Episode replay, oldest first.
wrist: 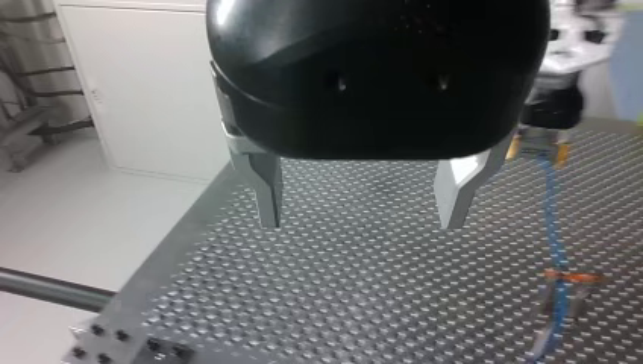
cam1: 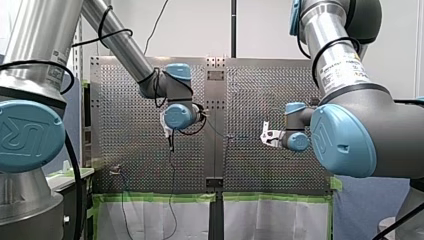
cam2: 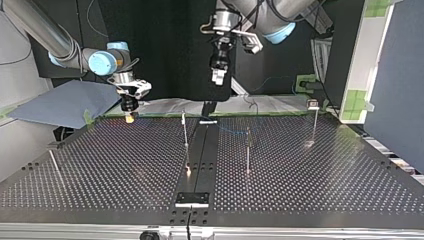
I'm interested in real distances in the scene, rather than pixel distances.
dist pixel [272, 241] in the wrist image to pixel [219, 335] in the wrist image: 6 in.
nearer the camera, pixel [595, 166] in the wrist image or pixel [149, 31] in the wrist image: Pixel [595, 166] in the wrist image.
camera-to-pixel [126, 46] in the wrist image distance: 64 in.
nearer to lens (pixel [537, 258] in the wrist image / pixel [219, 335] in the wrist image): Pixel [219, 335] in the wrist image.
